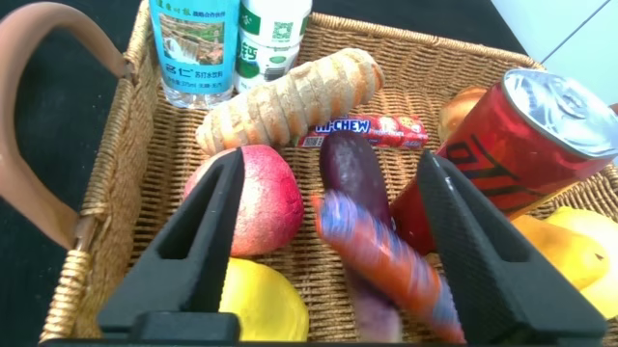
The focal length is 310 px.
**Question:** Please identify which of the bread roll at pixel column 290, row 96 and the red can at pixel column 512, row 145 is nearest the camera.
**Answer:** It's the red can.

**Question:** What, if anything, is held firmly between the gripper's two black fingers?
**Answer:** Nothing appears to be firmly held

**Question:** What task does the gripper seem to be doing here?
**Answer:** It seems to be reaching into a wicker basket of mixed food and drink items to pick something up.

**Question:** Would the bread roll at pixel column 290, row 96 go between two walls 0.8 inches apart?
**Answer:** no

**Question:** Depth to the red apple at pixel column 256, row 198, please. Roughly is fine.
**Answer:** Maybe 7 inches.

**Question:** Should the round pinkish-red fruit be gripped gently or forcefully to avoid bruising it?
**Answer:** Gently

